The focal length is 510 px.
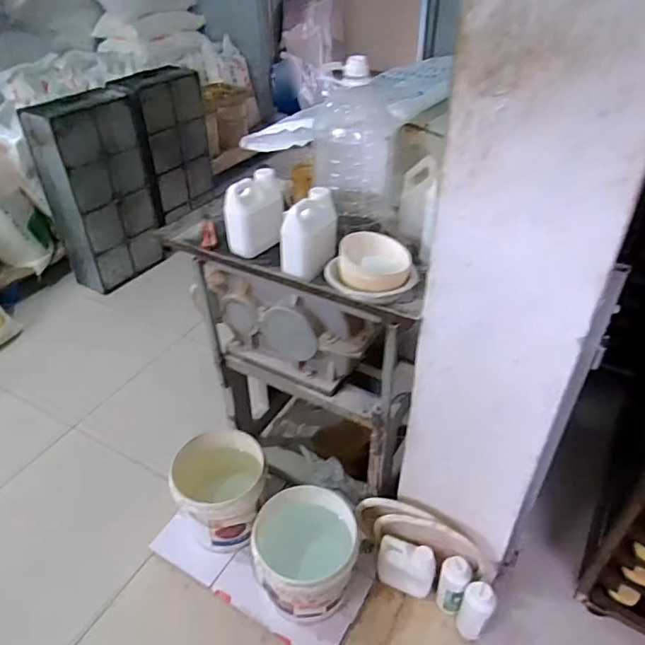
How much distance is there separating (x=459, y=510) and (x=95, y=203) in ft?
6.58

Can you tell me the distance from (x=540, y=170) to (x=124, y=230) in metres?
2.19

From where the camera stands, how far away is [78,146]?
217.5 centimetres

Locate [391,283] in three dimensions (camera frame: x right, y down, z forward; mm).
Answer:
(139, -79, 1034)

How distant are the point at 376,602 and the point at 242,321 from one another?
856mm

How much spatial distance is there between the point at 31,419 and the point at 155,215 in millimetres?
1151

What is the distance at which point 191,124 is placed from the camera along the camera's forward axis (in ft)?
8.76

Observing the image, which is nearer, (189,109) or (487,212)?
(487,212)

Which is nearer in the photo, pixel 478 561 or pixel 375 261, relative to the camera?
pixel 375 261

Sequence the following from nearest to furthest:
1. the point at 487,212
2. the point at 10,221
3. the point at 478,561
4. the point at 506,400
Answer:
the point at 487,212
the point at 506,400
the point at 478,561
the point at 10,221

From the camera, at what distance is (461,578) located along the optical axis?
4.139ft

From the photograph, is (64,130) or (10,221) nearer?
(64,130)

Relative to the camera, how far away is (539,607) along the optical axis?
4.375 ft

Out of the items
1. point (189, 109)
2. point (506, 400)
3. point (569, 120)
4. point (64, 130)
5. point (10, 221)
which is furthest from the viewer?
point (189, 109)

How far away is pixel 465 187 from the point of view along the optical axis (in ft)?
2.63

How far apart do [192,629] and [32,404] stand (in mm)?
1250

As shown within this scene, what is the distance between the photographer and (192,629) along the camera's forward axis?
132.2 cm

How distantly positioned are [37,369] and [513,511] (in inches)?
76.92

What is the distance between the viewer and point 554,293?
0.82m

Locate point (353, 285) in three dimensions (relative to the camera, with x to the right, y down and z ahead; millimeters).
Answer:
(61, -74, 1024)

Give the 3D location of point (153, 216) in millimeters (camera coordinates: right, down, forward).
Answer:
(-870, -549, 2648)

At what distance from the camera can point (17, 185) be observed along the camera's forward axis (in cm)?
237.7

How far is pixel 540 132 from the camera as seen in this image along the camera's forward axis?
2.326 feet
